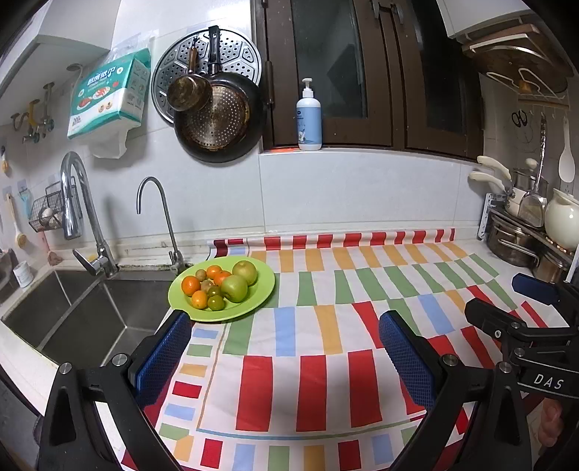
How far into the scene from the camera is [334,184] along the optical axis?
0.556m

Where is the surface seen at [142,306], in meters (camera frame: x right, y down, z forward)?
(-0.430, 0.204, 0.545)

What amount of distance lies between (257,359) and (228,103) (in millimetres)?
494

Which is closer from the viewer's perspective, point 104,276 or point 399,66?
point 399,66

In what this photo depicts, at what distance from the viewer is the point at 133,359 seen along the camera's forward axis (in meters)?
0.061

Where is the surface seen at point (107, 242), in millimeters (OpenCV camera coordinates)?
(-624, 13, 602)

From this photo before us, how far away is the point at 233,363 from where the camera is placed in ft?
0.911

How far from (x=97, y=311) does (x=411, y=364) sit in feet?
2.490

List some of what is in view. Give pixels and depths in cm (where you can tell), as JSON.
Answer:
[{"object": "striped cloth", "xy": [325, 329], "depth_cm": 33.6}, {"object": "rack", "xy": [527, 225]}, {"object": "pump bottle", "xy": [309, 117], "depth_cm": 49.4}, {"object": "green plate", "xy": [262, 292], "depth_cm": 41.3}, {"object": "dark pan", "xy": [217, 121], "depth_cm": 44.6}]

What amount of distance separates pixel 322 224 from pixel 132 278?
0.552 metres

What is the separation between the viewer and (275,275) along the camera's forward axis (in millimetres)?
489

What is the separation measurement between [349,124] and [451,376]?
0.625m

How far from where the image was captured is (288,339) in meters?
0.321

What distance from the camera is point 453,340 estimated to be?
270 mm

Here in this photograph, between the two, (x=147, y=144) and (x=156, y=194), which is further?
(x=156, y=194)

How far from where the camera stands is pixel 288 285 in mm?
454

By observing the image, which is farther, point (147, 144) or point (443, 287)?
point (147, 144)

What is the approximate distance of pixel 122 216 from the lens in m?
0.575
